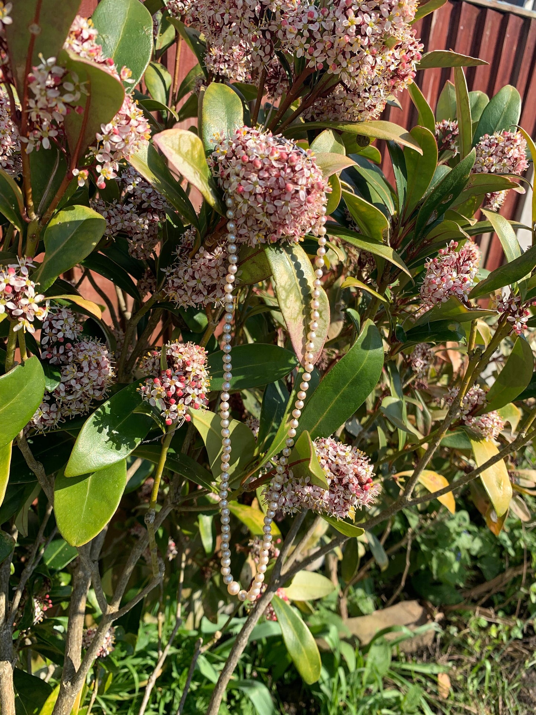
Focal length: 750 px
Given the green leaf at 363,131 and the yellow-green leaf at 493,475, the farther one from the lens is the yellow-green leaf.
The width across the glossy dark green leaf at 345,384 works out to 2.6 cm.
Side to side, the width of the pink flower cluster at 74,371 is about 5.7 cm.
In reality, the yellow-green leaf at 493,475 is 2.1 cm wide.
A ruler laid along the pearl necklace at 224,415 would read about 22.1 cm.
